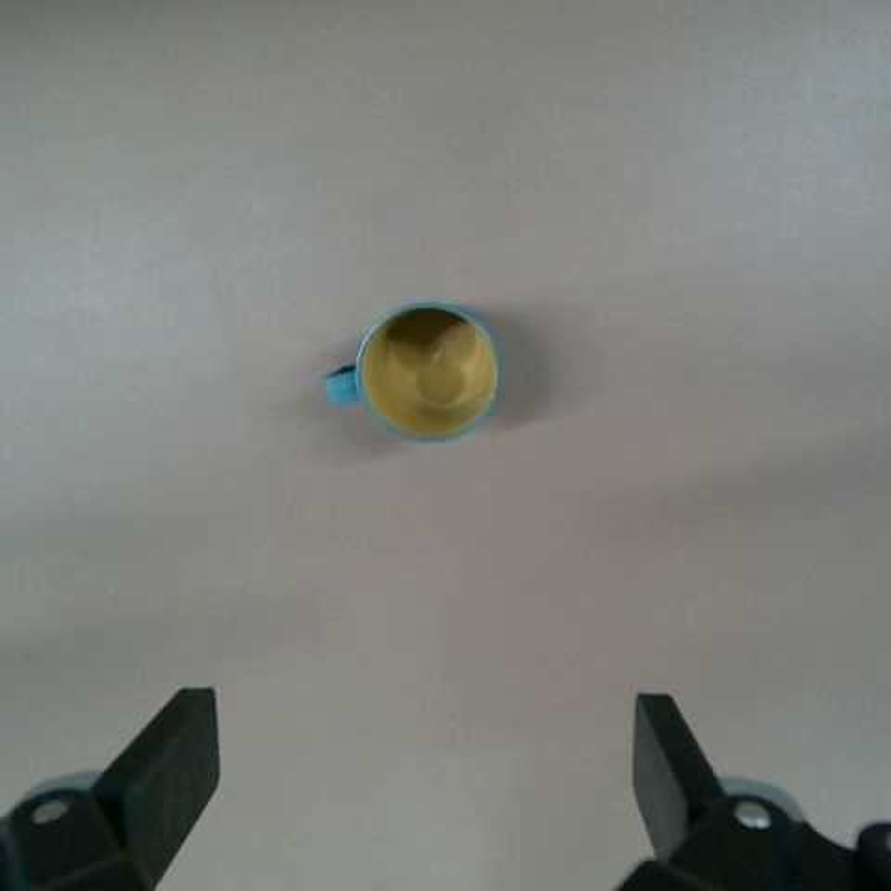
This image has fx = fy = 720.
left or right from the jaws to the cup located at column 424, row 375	Left.
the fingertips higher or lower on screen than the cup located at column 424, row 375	Lower.
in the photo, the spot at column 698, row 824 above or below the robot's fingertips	Below.
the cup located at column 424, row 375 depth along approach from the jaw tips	35.5 cm.
